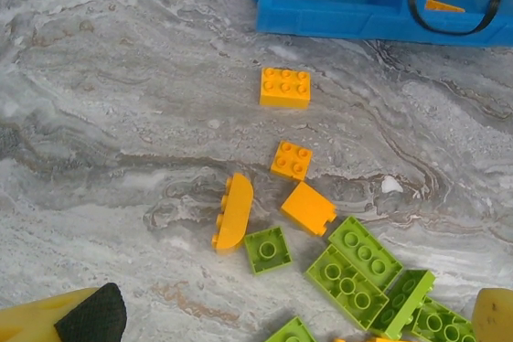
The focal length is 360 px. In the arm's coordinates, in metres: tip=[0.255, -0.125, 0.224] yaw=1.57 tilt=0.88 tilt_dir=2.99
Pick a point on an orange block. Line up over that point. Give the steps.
Orange block: at (306, 207)
Going straight down, the gripper lands at: (247, 325)
Offset right in the picture ~ 0.045 m
Offset up in the picture ~ 0.094 m
Picture right, in the arm's axes = (cos(yaw), sin(yaw)) = (cos(1.57), sin(1.57)) = (0.001, 1.000)
Picture up, in the arm's axes = (-sin(yaw), cos(yaw)) = (-1.000, 0.001)
Move = offset right * picture right + offset up * picture up = 0.045 * (0.001, 1.000) + 0.094 * (-1.000, 0.001) = (-0.094, 0.045) m
Goal = tip + move = (0.255, -0.125) + (-0.094, 0.045) = (0.161, -0.080) m
Length of the move = sqrt((-0.094)**2 + 0.045**2) = 0.104 m
Lined up before the move (within 0.02 m)? 0.104 >= 0.02, so no
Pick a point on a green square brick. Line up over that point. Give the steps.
Green square brick: at (268, 251)
Going straight down, the gripper lands at: (247, 325)
Offset right in the picture ~ 0.013 m
Offset up in the picture ~ 0.056 m
Picture right, in the arm's axes = (cos(yaw), sin(yaw)) = (cos(1.57), sin(1.57)) = (0.001, 1.000)
Picture up, in the arm's axes = (-sin(yaw), cos(yaw)) = (-1.000, 0.001)
Move = offset right * picture right + offset up * picture up = 0.013 * (0.001, 1.000) + 0.056 * (-1.000, 0.001) = (-0.056, 0.013) m
Goal = tip + move = (0.255, -0.125) + (-0.056, 0.013) = (0.199, -0.112) m
Length of the move = sqrt((-0.056)**2 + 0.013**2) = 0.057 m
Lined up before the move (within 0.02 m)? 0.057 >= 0.02, so no
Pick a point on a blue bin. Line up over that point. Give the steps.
Blue bin: at (302, 1)
Going straight down, the gripper lands at: (247, 325)
Offset right in the picture ~ 0.035 m
Offset up in the picture ~ 0.284 m
Picture right, in the arm's axes = (cos(yaw), sin(yaw)) = (cos(1.57), sin(1.57)) = (0.001, 1.000)
Picture up, in the arm's axes = (-sin(yaw), cos(yaw)) = (-1.000, 0.001)
Move = offset right * picture right + offset up * picture up = 0.035 * (0.001, 1.000) + 0.284 * (-1.000, 0.001) = (-0.284, 0.035) m
Goal = tip + move = (0.255, -0.125) + (-0.284, 0.035) = (-0.029, -0.090) m
Length of the move = sqrt((-0.284)**2 + 0.035**2) = 0.286 m
Lined up before the move (within 0.02 m)? 0.286 >= 0.02, so no
